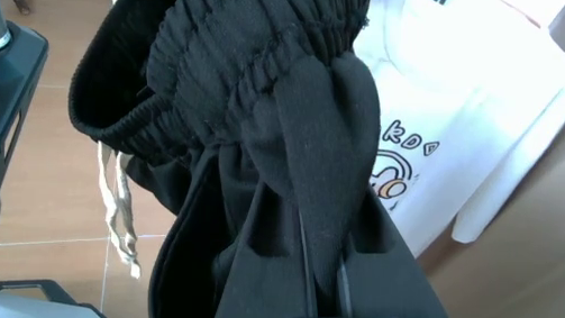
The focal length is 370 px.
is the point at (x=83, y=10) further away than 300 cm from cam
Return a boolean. false
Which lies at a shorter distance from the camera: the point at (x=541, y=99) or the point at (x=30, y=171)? the point at (x=541, y=99)
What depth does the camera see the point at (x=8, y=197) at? 121 cm
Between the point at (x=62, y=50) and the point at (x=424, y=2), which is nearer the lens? the point at (x=424, y=2)
